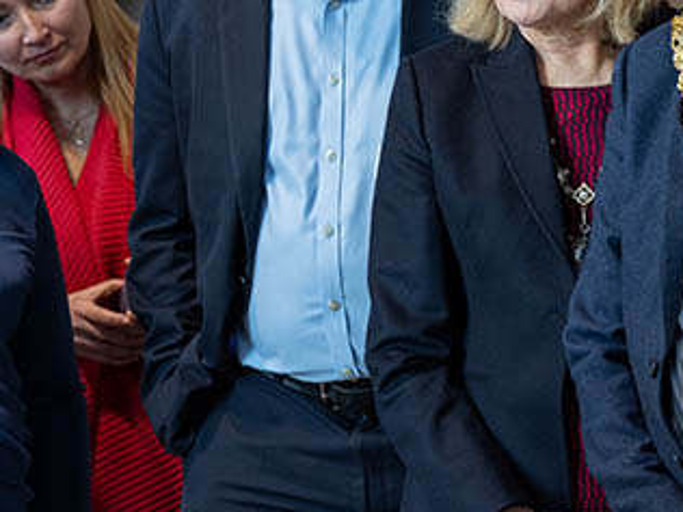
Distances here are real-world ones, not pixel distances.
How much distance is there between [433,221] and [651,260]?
47cm

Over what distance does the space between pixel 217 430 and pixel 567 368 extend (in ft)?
2.10

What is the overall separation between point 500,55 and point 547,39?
72 mm

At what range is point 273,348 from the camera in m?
3.11

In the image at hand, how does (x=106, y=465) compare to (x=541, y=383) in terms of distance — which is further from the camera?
(x=106, y=465)

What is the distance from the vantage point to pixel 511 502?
2.71 m

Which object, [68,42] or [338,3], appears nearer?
[338,3]

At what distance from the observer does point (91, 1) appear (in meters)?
3.80

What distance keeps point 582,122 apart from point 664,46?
0.96 ft

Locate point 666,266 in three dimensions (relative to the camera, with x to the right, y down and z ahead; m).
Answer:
(0.38, 0.01, 2.43)

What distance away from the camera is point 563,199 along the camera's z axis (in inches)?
110

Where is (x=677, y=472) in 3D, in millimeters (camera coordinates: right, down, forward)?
(398, 256, 2458)

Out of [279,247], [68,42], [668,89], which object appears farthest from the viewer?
[68,42]

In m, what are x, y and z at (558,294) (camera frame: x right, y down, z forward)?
(0.29, 0.05, 2.77)

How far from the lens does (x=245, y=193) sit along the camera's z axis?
3.13 m

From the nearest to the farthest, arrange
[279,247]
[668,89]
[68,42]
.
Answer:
[668,89] → [279,247] → [68,42]

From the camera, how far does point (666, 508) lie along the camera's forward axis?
2424 mm

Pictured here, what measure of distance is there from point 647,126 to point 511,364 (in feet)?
1.40

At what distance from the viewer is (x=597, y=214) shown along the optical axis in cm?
261

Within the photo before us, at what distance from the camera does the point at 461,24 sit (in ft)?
9.61

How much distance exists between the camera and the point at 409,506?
2.83 meters

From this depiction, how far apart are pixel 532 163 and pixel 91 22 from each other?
1.28 metres
